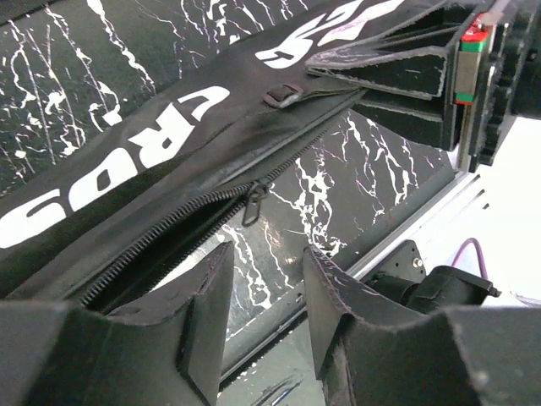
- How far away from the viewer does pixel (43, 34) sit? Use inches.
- 11.0 inches
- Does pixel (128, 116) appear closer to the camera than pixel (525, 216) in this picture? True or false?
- true
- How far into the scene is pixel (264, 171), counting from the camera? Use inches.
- 5.9 inches
